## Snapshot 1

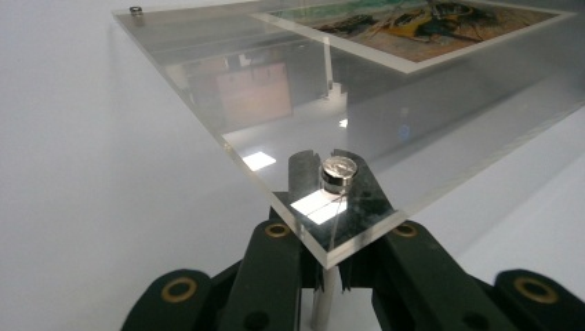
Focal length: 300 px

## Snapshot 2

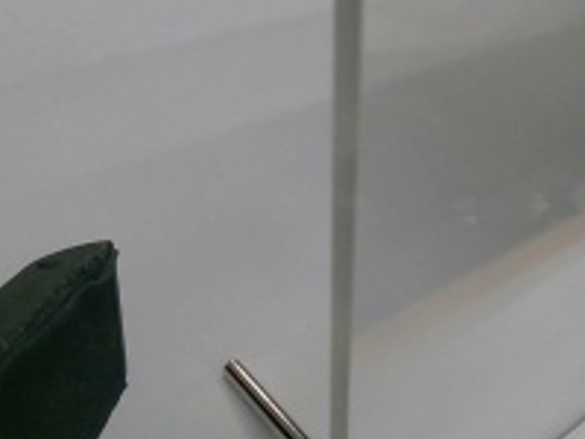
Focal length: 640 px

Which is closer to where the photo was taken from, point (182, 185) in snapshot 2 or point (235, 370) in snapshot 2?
point (235, 370) in snapshot 2
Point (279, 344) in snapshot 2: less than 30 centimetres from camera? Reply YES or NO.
YES
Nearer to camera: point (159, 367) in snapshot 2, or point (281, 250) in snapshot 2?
point (159, 367) in snapshot 2
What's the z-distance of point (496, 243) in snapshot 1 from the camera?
about 13.7 centimetres
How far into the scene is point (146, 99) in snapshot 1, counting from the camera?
about 17.1 centimetres
